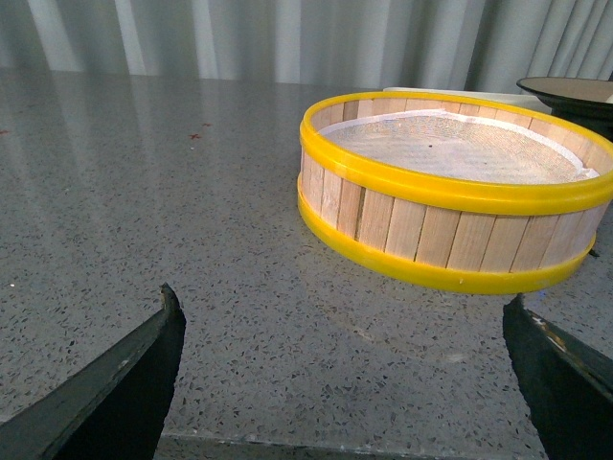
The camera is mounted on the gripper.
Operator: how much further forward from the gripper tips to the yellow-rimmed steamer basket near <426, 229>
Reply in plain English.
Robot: Along where the gripper points, the separation between its tips and the yellow-rimmed steamer basket near <426, 229> is 4.1 in.
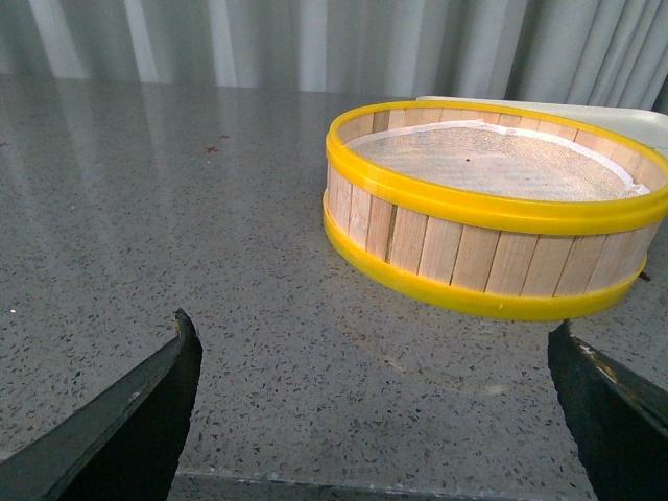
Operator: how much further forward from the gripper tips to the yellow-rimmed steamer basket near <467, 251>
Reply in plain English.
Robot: Along where the gripper points, the separation between its tips and the yellow-rimmed steamer basket near <467, 251> is 4.1 in.
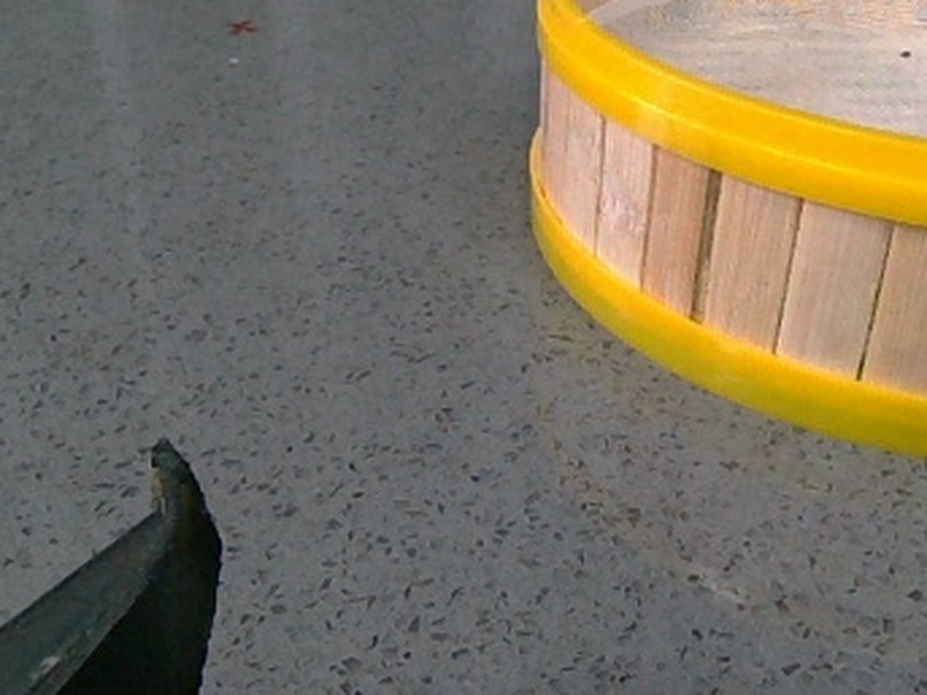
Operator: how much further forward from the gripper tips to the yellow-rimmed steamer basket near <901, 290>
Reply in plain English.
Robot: Along where the gripper points, the separation between its tips and the yellow-rimmed steamer basket near <901, 290> is 4.1 in.
